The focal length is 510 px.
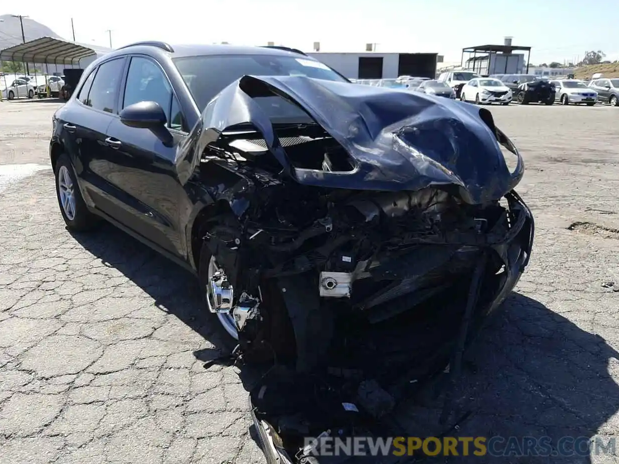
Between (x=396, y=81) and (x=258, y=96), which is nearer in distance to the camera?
(x=258, y=96)

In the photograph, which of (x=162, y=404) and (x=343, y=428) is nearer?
(x=343, y=428)

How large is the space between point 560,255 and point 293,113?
114 inches

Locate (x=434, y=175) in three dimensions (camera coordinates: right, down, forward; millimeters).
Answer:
(563, -255, 2281)

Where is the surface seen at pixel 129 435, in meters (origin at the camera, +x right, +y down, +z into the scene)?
(-0.88, 1.00, 2.49)

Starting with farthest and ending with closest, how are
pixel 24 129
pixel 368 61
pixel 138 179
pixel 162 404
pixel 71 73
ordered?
pixel 368 61, pixel 71 73, pixel 24 129, pixel 138 179, pixel 162 404

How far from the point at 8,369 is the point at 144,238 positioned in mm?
1301

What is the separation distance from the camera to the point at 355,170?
2295mm

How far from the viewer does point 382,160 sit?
2304 millimetres

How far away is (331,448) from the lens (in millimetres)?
2182

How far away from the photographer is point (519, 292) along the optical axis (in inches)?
156

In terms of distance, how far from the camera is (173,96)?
348 centimetres

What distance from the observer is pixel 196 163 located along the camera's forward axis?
2.83 meters

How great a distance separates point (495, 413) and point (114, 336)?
240cm

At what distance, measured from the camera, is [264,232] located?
8.03 ft

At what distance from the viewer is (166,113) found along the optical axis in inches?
138

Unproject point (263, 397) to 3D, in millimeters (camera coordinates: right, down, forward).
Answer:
(-221, 792, 2423)

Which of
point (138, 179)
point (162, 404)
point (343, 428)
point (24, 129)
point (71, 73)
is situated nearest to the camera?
point (343, 428)

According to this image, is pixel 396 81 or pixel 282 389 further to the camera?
pixel 396 81

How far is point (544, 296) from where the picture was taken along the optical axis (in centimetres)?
389

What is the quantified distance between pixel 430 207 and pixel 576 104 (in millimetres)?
31730

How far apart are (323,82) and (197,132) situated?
2.50ft

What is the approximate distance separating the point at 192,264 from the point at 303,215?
1.11m
